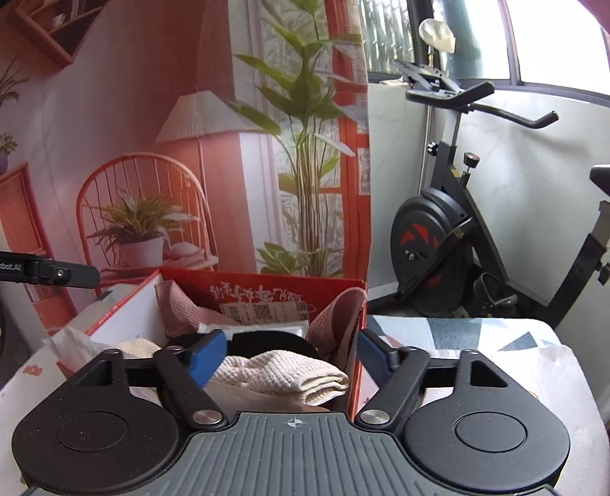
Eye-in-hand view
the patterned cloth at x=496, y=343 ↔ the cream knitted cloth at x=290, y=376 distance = 0.391 meters
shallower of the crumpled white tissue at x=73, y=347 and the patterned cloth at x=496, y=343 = The crumpled white tissue
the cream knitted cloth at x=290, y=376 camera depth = 0.166 meters
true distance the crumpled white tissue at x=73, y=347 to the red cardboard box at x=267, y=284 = 0.250 meters
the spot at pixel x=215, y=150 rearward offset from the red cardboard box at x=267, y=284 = 0.325 meters
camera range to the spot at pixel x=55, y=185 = 0.586 meters
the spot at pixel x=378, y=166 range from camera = 1.156 meters
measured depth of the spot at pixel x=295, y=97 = 0.675 meters
